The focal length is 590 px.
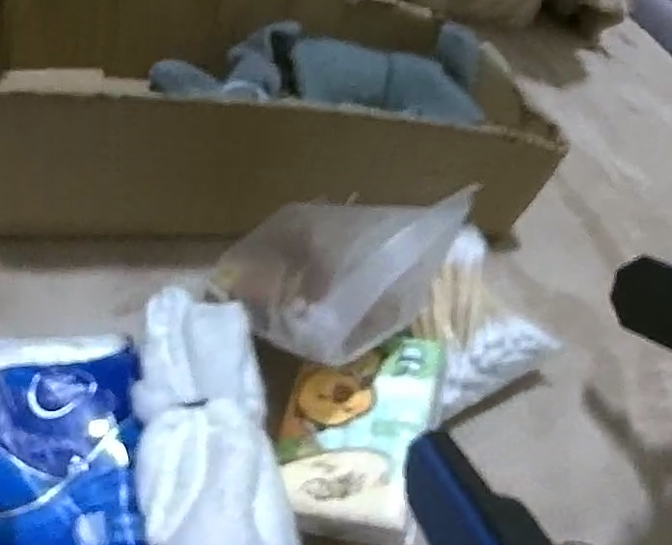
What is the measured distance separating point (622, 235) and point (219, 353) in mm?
313

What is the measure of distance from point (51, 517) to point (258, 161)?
0.132 meters

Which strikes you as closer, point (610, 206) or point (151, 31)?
point (151, 31)

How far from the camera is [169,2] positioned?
0.258 meters

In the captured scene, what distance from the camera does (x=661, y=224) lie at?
0.410 m

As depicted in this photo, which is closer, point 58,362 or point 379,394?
point 58,362

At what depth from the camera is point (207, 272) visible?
0.713 feet

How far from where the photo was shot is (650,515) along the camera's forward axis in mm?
228

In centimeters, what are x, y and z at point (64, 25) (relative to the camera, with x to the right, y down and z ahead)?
(-12.2, -11.9, 24.1)

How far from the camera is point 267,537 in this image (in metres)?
0.130

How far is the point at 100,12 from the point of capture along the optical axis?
0.804 ft

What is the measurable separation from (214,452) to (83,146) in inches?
3.95

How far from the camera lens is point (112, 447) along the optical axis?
145 mm

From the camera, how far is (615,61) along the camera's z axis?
2.386 ft

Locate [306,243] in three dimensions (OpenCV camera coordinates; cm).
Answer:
(-0.8, -0.8, 16.2)

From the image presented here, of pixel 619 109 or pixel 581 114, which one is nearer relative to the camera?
pixel 581 114

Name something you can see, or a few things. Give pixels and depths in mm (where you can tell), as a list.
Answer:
- blue packet (47, 451): 138 mm
- clear plastic bag (346, 268)
- green tissue pack (356, 431): 169 mm
- cardboard box (201, 162): 191 mm

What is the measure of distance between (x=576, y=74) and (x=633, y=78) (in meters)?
0.188
